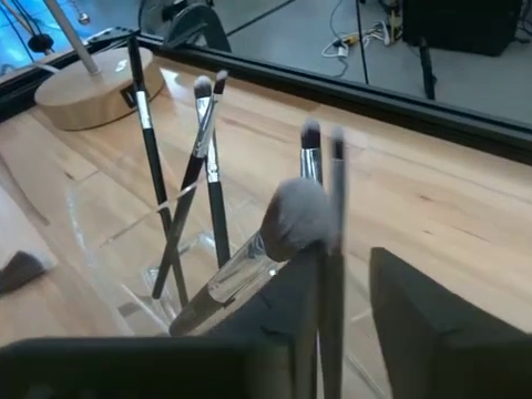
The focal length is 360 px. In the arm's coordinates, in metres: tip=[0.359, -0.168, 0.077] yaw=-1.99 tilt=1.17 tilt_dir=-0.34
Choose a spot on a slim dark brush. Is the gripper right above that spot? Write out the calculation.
Slim dark brush: at (335, 200)
Spot straight below the gripper: (345, 262)
Error right in the picture: about 0.000 m
Error up in the picture: about 0.013 m
Picture right, in the arm's axes = (cos(yaw), sin(yaw)) = (cos(-1.99), sin(-1.99)) = (-0.407, -0.913)
Picture up, in the arm's axes = (-sin(yaw), cos(yaw)) = (0.913, -0.407)
Move = error right * picture right + error up * picture up = 0.000 * (-0.407, -0.913) + 0.013 * (0.913, -0.407) = (0.012, -0.005) m
Goal = tip + move = (0.359, -0.168) + (0.012, -0.005) = (0.371, -0.173) m
Length of the move = sqrt(0.012^2 + (-0.005)^2) = 0.013 m
Lined up (within 0.02 m)? 0.013 < 0.02, so yes
